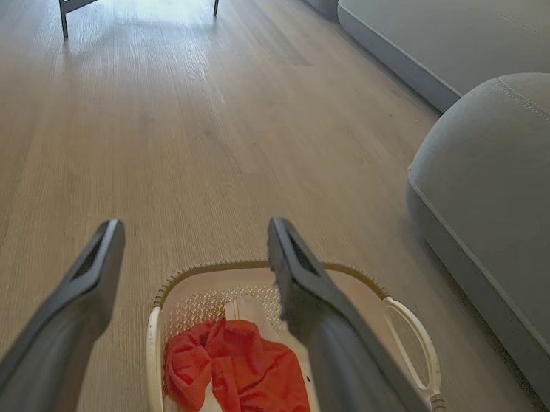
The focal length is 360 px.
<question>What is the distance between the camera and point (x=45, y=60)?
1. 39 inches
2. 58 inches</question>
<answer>1</answer>
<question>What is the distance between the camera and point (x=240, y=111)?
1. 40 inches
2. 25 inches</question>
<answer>1</answer>
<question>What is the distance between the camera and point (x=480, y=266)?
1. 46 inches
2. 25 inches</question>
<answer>2</answer>
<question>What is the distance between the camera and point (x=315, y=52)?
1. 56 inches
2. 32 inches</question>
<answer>1</answer>
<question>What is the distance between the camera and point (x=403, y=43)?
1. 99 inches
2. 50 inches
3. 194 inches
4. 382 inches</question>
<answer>2</answer>
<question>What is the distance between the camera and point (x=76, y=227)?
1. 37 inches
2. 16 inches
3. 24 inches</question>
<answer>3</answer>
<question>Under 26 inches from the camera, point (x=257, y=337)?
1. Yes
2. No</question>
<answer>1</answer>
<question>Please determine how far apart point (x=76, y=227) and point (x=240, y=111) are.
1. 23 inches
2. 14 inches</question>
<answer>1</answer>
